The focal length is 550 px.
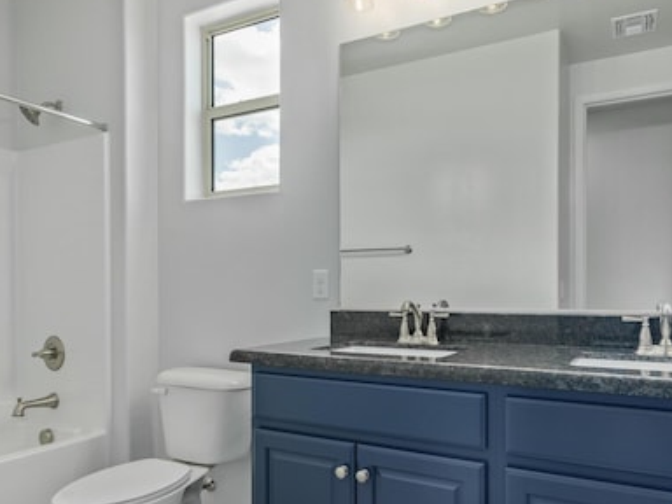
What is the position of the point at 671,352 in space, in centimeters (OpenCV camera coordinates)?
(93, 28, 145)

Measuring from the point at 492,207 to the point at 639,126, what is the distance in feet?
1.66

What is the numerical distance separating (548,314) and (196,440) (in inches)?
58.0

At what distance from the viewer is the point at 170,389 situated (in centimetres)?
235

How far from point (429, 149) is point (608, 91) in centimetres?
61

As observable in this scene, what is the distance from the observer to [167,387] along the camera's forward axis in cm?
235

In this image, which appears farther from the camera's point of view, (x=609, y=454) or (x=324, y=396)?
(x=324, y=396)

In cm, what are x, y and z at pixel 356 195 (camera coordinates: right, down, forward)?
(8, -22, 218)

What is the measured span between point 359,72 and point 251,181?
2.47 feet

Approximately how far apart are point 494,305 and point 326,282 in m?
0.70

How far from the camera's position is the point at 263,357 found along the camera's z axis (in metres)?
1.63

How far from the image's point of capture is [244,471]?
242 centimetres

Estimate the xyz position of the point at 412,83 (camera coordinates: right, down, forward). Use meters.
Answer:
(0.29, -0.62, 2.09)

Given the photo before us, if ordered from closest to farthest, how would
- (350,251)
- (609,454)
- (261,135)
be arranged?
(609,454) → (350,251) → (261,135)

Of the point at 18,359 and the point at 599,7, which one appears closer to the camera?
the point at 599,7

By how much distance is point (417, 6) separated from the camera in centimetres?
211

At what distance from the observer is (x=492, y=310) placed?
1.86m

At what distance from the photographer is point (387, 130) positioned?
2133 mm

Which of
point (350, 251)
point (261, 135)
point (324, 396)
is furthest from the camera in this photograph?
point (261, 135)

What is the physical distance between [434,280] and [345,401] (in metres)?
0.67

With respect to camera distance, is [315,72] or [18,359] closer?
[315,72]

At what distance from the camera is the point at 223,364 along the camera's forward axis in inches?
99.4

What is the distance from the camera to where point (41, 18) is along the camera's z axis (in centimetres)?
313
